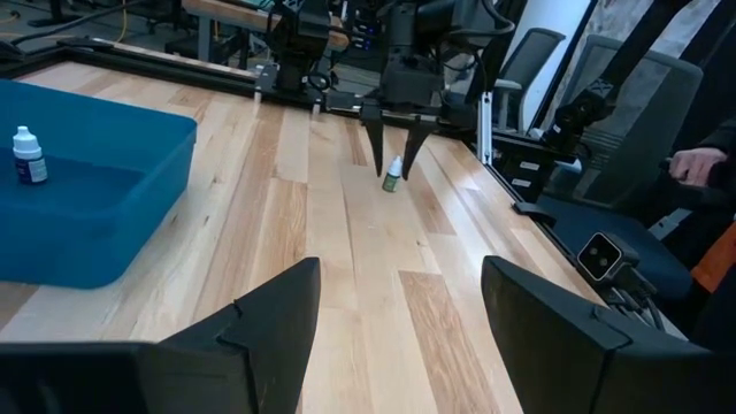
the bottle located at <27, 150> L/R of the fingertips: left
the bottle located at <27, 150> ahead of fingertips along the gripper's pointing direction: 21 centimetres
